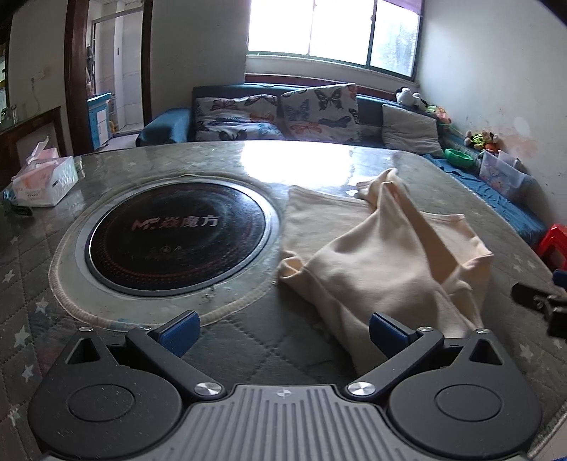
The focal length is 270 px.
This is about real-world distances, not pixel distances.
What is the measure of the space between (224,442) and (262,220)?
0.278 metres

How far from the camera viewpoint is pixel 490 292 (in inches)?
9.43

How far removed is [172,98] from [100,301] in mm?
2079

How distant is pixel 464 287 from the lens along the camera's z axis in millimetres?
188

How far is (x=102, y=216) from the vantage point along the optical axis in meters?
0.294

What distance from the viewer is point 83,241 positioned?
25.0cm

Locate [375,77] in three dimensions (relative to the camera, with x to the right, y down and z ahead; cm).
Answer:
(100.7, -194.0, 235.7)

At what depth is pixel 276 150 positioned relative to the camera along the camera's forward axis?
524mm

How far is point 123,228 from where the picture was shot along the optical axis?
10.99 inches

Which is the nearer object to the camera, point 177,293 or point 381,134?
point 177,293

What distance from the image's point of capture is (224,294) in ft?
0.719

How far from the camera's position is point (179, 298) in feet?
0.692

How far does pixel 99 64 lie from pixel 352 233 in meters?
4.538

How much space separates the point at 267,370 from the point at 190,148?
1.630ft

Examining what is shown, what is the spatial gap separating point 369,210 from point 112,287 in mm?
317

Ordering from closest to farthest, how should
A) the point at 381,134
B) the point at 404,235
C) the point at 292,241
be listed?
the point at 404,235 → the point at 292,241 → the point at 381,134

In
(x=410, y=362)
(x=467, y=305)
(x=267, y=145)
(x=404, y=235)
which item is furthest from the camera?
(x=267, y=145)

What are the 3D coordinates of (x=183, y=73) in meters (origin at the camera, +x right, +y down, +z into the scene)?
(-0.792, -1.373, 1.593)

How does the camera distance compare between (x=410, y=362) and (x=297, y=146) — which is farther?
(x=297, y=146)

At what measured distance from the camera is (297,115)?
1770 mm

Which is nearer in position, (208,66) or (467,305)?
(467,305)

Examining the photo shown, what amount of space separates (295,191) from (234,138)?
138.3 centimetres

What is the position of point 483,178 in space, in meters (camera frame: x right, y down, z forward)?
(1.572, -0.576, 1.591)
